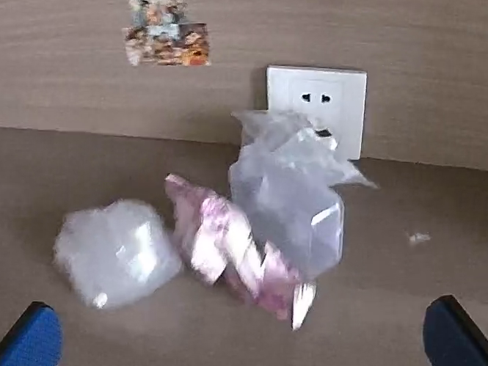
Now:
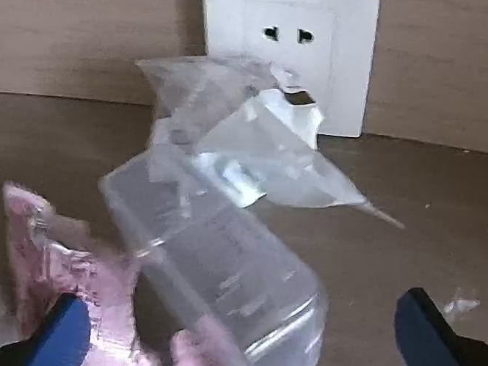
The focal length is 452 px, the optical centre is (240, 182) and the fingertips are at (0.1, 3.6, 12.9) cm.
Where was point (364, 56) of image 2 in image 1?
[359, 109]
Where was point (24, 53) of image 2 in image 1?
[141, 106]
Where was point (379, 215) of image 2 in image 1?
[379, 190]
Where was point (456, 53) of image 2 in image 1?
[419, 102]
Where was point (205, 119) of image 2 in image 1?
[273, 143]
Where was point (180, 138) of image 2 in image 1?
[259, 154]
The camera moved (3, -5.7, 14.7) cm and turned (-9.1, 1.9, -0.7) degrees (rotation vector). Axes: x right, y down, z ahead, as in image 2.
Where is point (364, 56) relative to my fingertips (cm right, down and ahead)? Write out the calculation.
Same point in image 1: (359, 109)
Lens distortion: too large to triangulate
Depth by eye ~ 20.6 cm
Right of the camera ~ 6.0 cm
Down from the camera ~ -6.1 cm
Offset = (right, down, depth) - fingertips = (6.0, -6.1, 20.6) - (0.1, 3.6, 12.9) = (5.9, -9.7, 7.7) cm
Would the fingertips close on that exact spot? no
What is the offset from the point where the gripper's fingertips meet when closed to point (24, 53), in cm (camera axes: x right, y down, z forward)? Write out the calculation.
Same point in image 1: (141, 106)
Lens distortion: too large to triangulate
Depth by eye ~ 26.7 cm
Right of the camera ~ -14.4 cm
Down from the camera ~ -8.6 cm
Offset = (right, down, depth) - fingertips = (-14.4, -8.6, 26.7) - (0.1, 3.6, 12.9) = (-14.5, -12.2, 13.8) cm
Would the fingertips close on that exact spot? no
